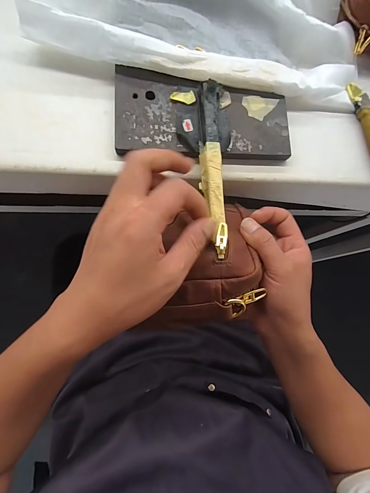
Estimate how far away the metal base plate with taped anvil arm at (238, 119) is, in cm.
26.8
